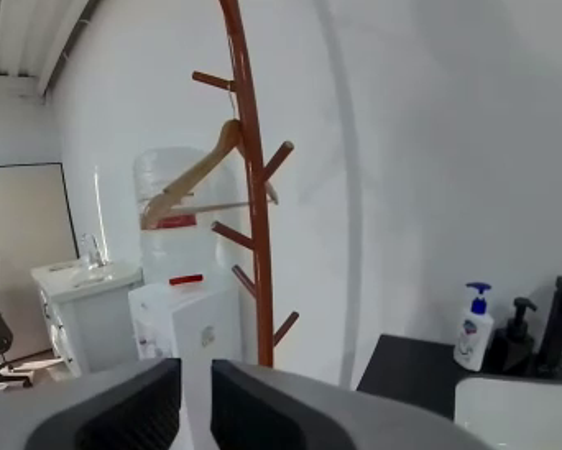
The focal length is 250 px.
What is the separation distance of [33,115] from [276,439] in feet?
11.173

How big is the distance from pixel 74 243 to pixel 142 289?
1792 millimetres

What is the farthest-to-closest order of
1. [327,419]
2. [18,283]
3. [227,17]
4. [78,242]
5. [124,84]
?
[78,242] > [18,283] > [124,84] > [227,17] > [327,419]

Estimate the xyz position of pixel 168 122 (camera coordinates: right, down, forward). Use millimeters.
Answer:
(-449, -445, 926)

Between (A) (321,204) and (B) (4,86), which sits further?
(B) (4,86)

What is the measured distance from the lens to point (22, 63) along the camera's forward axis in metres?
1.399

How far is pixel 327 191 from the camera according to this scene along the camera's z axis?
66.3 cm

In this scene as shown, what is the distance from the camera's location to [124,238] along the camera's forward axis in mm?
1248

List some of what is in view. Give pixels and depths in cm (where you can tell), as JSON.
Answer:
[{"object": "coat rack", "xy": [248, 140], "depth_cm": 41.6}, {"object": "hanger", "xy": [201, 171]}]

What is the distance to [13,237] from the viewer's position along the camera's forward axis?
1328mm

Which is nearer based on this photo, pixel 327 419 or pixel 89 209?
pixel 327 419

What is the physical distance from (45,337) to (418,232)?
2622mm

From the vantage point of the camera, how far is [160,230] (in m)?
0.678

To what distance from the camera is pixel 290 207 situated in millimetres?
721

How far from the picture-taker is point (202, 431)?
669 millimetres

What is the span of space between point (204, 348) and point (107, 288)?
70.8 cm

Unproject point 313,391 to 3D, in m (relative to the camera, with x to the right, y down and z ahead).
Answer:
(0.014, 0.058, 0.080)

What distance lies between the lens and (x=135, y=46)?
3.227 feet
